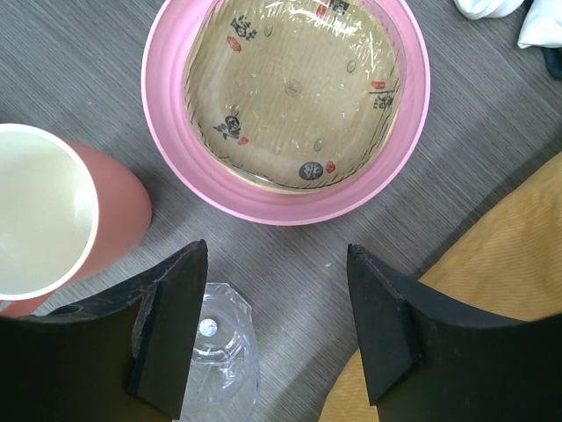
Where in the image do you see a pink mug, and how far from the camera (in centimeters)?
[122,206], 18.7 centimeters

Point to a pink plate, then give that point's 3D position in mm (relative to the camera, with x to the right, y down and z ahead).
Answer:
[176,149], at (-73, -42, 236)

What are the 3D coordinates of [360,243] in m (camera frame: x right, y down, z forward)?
(0.060, 0.026, 0.264)

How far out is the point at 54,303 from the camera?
25.9 centimetres

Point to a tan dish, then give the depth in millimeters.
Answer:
(290, 88), 251 millimeters

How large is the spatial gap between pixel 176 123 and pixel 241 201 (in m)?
0.071

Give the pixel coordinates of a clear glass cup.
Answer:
(219, 360)

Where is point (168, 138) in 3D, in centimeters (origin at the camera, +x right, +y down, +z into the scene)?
(-7.8, -4.9, 23.5)

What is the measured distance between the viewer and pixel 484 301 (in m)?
0.190

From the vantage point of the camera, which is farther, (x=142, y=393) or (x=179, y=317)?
(x=179, y=317)

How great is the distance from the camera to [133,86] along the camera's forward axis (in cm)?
26.0

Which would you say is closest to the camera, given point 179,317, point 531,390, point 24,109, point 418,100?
point 531,390

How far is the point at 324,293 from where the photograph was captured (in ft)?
0.862

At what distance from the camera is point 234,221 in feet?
0.858

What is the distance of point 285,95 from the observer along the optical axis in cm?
25.1

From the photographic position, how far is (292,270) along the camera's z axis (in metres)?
0.262

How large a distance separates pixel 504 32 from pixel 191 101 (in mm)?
245

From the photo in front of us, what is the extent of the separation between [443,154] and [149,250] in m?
0.237

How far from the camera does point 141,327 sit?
0.080m

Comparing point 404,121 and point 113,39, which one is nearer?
point 404,121

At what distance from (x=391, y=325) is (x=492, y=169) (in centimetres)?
23.0
